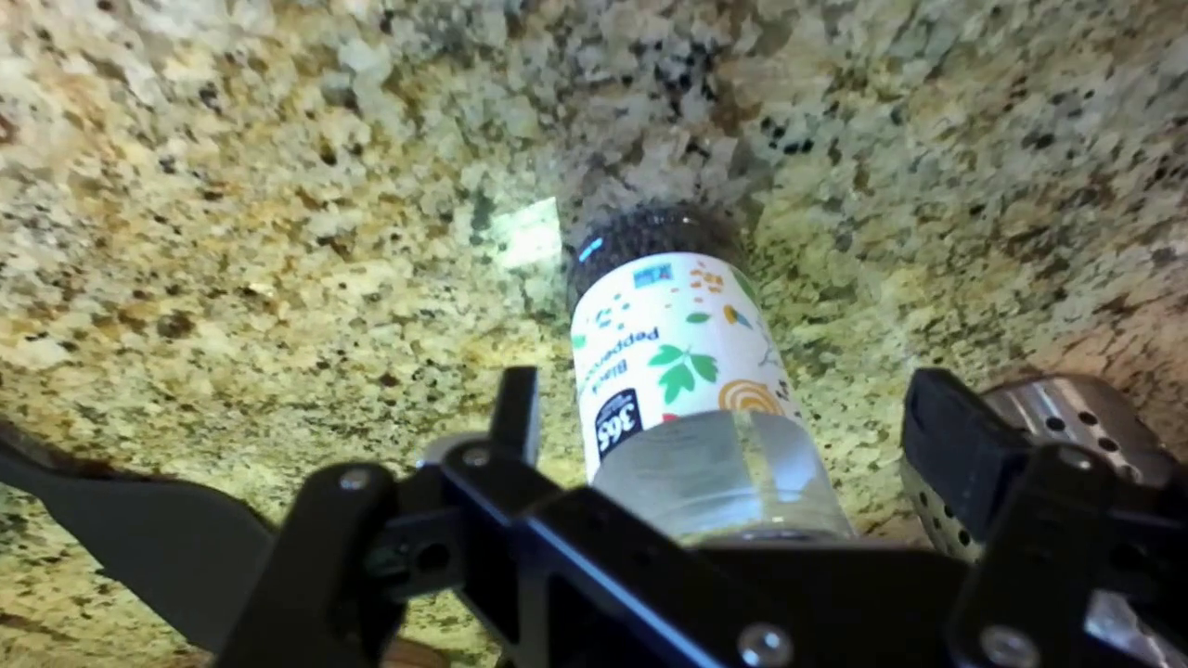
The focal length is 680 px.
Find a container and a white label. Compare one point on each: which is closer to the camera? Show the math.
Container: pixel (703, 457), depth ~ 17.2 cm
White label: pixel (674, 349), depth ~ 19.6 cm
Comparison: 17.2 < 19.6
Answer: container
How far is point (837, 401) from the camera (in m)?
0.34
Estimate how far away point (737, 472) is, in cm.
16.8
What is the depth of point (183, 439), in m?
0.30
